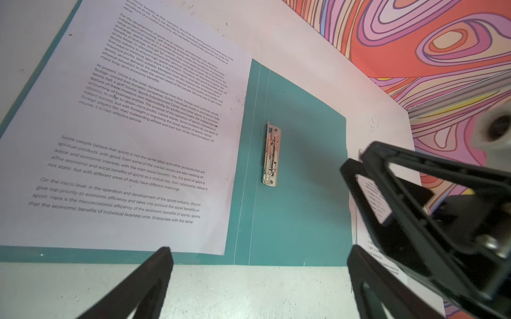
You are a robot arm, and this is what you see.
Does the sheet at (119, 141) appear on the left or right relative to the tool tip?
left
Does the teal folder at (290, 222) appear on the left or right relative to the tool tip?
right
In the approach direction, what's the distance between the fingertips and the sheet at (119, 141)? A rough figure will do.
12 centimeters
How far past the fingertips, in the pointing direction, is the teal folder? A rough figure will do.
15 centimeters
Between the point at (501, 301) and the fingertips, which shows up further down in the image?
the point at (501, 301)
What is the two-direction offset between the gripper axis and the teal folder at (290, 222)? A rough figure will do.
right: 6 centimeters / down: 13 centimeters
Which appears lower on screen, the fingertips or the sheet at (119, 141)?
the fingertips
